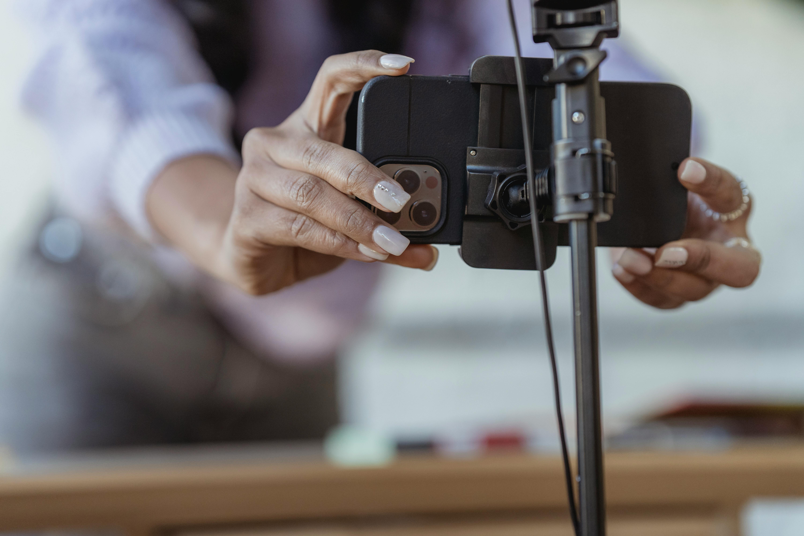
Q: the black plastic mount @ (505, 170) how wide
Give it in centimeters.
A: I'd say 3.7 cm.
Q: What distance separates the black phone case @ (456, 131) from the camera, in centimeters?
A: Close to 30.0 cm.
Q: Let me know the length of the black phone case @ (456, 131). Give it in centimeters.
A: That's around 15.1 cm.
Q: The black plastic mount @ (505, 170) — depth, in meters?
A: Maybe 0.293 m.
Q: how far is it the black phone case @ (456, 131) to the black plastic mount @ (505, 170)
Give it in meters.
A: Roughly 0.030 m in a straight line.
